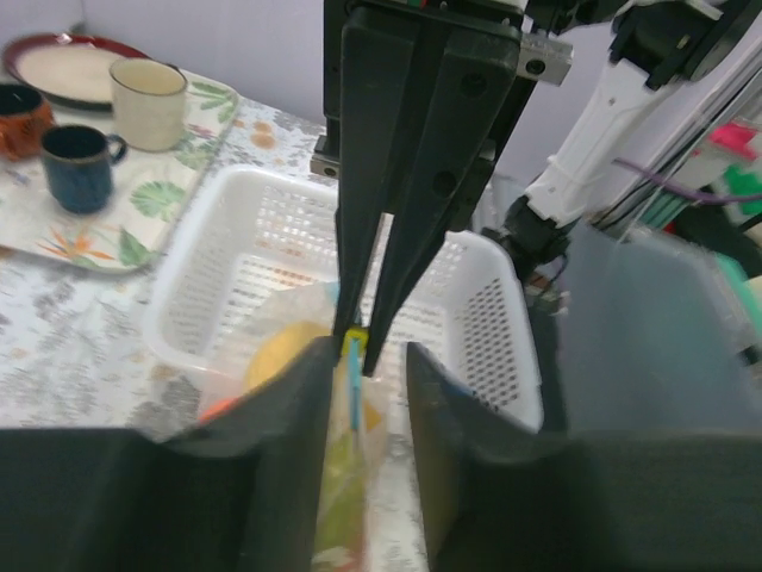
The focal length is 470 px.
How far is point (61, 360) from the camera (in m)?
0.416
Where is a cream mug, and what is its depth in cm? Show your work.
Position in the image: (149, 88)
Opposite edges: (148, 60), (148, 150)
Size in pixels = 150 - 60 = 90 px
Real size ~ 11.6 cm
Depth = focal length * real size / size in pixels = 470 * 11.6 / 90 = 60.6 cm
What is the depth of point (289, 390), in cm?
9.7
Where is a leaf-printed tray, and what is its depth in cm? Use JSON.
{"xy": [117, 238], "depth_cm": 51.7}
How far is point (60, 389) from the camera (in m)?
0.400
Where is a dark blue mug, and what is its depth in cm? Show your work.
Position in the image: (77, 157)
Opposite edges: (65, 209), (89, 128)
Size in pixels = sqrt((89 - 65)**2 + (209 - 128)**2) = 84 px
Real size ~ 9.2 cm
Depth = focal length * real size / size in pixels = 470 * 9.2 / 84 = 51.5 cm
